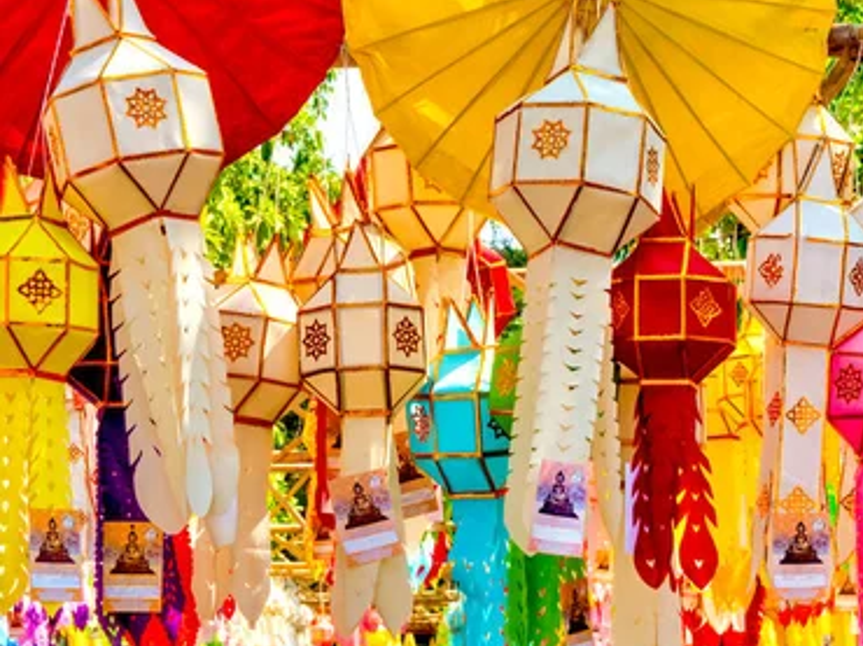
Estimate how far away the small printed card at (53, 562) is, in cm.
418.8
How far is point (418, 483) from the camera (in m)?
4.770
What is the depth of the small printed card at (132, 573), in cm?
441.8
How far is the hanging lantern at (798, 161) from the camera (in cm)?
521.9
